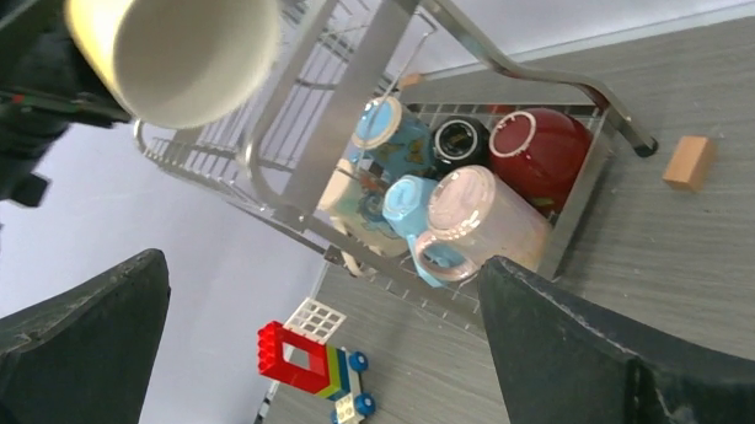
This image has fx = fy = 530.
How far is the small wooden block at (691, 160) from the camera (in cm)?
52.1
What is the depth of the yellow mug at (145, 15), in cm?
22.4
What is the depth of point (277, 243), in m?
0.98
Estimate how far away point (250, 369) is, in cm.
96.6
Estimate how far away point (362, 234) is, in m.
0.71
